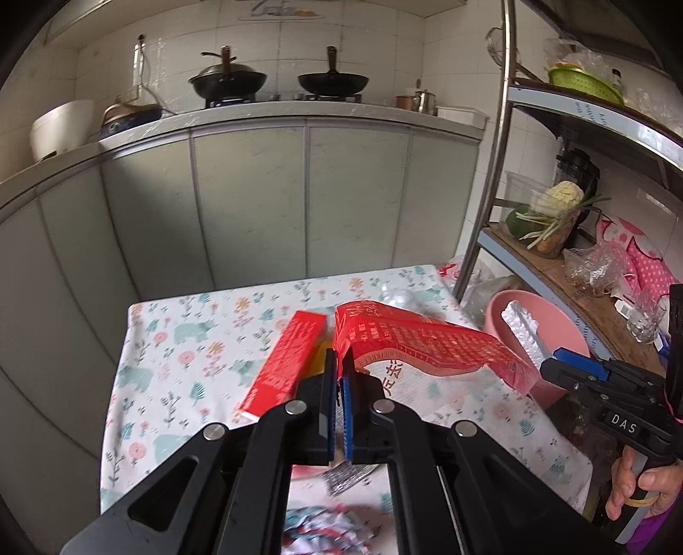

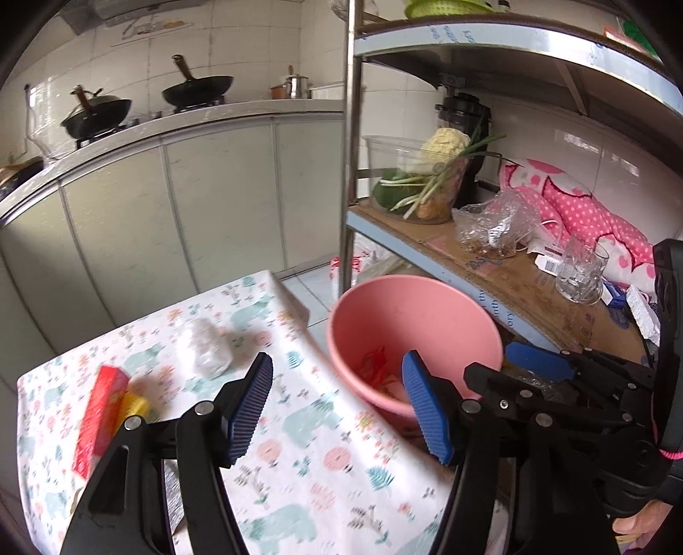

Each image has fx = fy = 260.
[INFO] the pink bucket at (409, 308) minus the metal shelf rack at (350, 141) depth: -72 millimeters.
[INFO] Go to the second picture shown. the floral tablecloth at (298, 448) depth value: 201 millimeters.
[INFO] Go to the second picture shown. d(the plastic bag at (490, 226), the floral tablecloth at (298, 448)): 383 millimeters.
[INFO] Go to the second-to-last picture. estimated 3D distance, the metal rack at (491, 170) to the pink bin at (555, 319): 378 millimeters.
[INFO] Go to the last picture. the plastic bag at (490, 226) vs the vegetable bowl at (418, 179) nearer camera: The plastic bag.
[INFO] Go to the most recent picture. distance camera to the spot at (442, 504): 148 millimeters.
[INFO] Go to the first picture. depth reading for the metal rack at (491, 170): 520 millimeters.
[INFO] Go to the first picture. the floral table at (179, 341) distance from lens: 297 millimeters.
